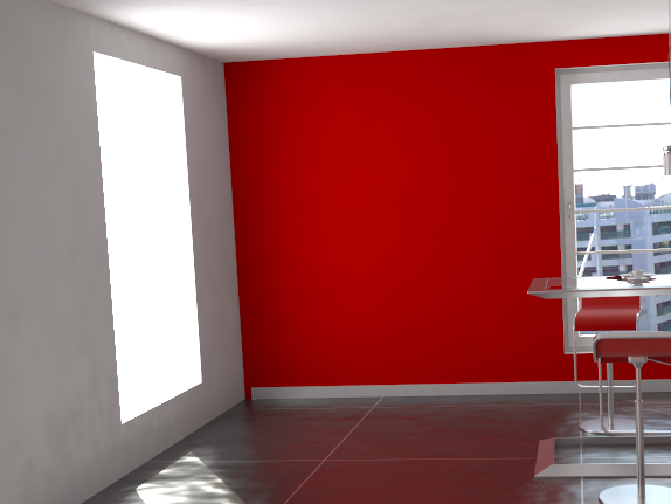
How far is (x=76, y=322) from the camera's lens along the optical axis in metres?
5.59

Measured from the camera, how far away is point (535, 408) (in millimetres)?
7148

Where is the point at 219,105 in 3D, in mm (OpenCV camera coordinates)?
(-862, -1090, 7934)

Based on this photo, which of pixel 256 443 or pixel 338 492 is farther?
pixel 256 443

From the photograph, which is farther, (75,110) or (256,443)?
(256,443)

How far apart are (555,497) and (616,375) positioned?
8.88 feet

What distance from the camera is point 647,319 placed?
7579 mm

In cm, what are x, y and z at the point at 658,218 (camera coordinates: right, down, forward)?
(239, -25, 752)

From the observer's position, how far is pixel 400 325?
7.88 metres

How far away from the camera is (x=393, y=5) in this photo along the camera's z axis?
592cm

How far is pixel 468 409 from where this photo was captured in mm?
7253

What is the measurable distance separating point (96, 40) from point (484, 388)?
3.74 metres

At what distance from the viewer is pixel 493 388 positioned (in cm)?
773

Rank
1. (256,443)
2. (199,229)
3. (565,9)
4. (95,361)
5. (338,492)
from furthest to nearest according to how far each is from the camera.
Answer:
(199,229) → (256,443) → (565,9) → (95,361) → (338,492)

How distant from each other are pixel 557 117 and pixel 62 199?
12.4 ft

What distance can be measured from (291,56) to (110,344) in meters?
2.91

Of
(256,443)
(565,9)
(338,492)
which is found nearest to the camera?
(338,492)

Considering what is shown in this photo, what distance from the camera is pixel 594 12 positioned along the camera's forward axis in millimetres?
6345

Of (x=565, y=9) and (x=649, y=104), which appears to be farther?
(x=649, y=104)

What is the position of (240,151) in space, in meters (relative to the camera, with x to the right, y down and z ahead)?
(-0.72, -0.77, 8.09)

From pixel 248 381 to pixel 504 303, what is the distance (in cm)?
211

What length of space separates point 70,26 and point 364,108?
2.68 meters

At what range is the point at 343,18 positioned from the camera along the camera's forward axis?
247 inches
